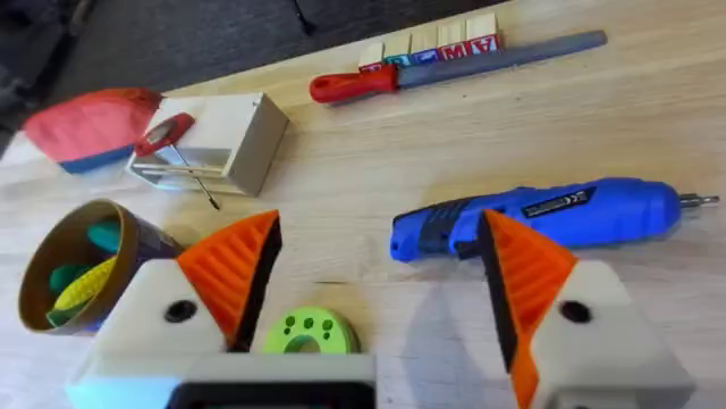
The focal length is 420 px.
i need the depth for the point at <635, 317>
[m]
Approximately 0.128 m
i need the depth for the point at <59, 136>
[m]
Approximately 0.621 m
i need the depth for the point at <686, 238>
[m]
Approximately 0.292 m
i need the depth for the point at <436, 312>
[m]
Approximately 0.339 m
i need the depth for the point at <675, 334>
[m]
Approximately 0.270 m
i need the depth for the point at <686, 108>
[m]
Approximately 0.331 m
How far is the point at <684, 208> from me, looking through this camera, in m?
Approximately 0.300 m
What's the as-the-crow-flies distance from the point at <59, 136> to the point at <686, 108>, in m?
Approximately 0.774 m
